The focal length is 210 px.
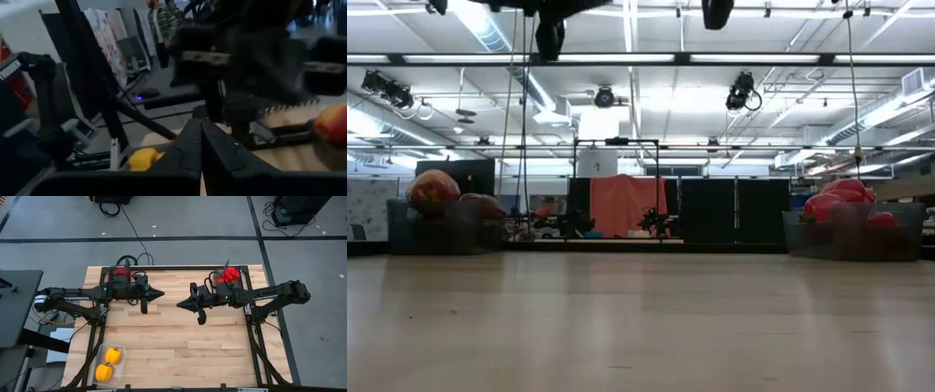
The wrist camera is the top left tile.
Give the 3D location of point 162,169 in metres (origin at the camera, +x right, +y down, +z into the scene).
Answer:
(-0.003, 0.020, 0.060)

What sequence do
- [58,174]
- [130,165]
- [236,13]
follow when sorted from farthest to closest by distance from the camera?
[130,165] > [236,13] > [58,174]

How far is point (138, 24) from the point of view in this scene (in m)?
4.786

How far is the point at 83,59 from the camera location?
22.70 inches

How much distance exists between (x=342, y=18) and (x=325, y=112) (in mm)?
4090

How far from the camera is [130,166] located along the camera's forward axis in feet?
1.997

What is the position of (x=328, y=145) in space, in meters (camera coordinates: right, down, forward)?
(0.325, 0.099, 0.438)

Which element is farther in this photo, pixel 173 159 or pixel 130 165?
pixel 130 165

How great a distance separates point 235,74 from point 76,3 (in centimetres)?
52.7

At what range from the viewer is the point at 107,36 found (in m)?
4.062

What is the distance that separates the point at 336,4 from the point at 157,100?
14.238 feet

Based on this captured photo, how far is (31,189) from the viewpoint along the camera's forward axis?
7.282ft

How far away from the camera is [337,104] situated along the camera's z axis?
0.446 metres

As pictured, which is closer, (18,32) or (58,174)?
(58,174)

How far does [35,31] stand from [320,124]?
192.68 inches

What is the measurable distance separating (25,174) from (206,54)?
103.72 inches

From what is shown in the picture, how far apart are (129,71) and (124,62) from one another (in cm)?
20.6

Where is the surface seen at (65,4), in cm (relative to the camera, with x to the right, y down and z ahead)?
(-27.3, -23.5, 53.5)

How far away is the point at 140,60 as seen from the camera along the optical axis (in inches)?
163.65

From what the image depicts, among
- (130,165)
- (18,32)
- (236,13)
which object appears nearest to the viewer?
(236,13)

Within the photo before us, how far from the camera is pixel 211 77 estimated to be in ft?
0.772

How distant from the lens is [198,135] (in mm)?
85
